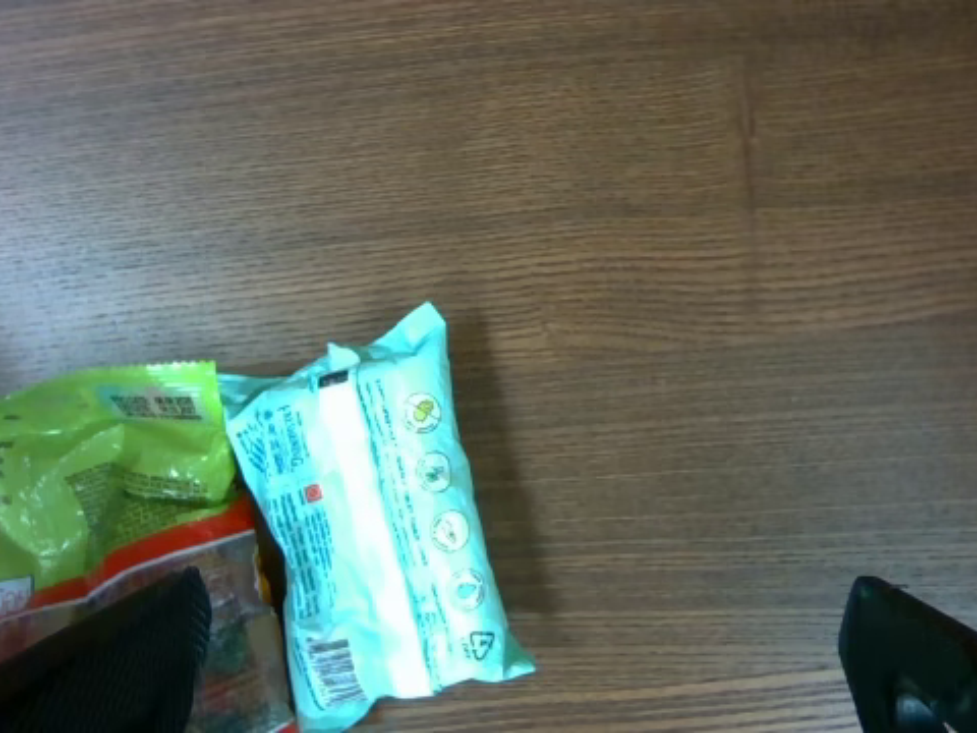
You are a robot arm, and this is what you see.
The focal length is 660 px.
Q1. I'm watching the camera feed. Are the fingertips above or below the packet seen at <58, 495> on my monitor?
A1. Below.

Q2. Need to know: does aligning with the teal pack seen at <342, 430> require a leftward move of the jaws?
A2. Yes.

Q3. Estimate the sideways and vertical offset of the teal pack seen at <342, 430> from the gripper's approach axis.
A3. 0.058 m to the left, 0.033 m down.

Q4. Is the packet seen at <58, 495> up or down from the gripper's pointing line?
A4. Down.

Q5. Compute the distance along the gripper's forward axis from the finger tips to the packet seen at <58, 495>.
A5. About 0.113 m.

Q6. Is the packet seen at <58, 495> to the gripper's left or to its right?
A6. Left.

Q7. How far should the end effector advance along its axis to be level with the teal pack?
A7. About 0.107 m.

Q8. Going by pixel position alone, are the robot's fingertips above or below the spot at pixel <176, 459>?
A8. Below.

